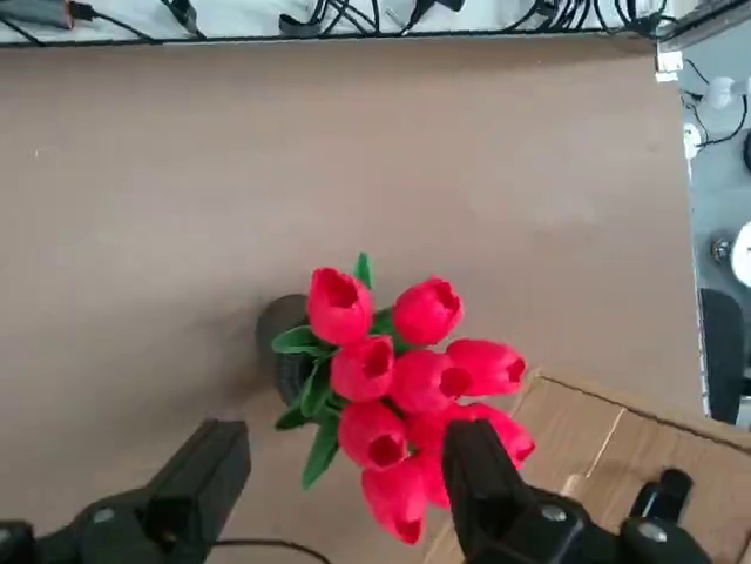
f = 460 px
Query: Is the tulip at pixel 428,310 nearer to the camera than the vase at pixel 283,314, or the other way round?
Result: tulip
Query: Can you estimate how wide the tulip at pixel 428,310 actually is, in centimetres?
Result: 3.8
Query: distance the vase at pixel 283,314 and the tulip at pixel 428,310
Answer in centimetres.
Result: 26.5
